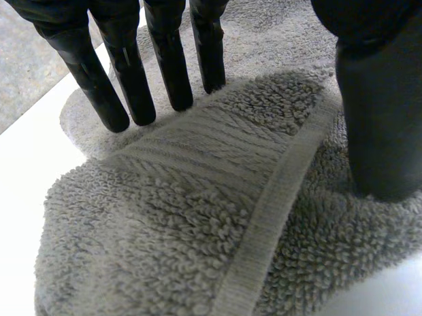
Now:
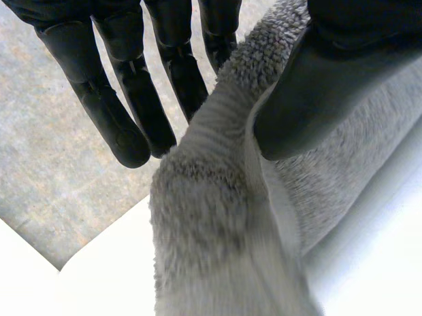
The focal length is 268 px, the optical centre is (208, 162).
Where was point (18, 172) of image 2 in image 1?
out of view
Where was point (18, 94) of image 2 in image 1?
out of view
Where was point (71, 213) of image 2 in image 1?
out of view
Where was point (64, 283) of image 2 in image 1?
out of view
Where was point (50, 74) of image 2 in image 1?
out of view
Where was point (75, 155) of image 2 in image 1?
out of view
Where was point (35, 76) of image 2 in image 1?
out of view
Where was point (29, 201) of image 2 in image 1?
out of view
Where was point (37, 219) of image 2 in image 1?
out of view
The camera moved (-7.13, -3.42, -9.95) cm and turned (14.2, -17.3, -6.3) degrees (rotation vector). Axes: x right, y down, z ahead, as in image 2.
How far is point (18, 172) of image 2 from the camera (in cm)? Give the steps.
Match in image 1: out of view, so can't triangulate
Depth ≈ 60.0 cm
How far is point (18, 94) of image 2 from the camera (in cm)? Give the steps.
Match in image 1: out of view, so can't triangulate
Depth ≈ 58.1 cm
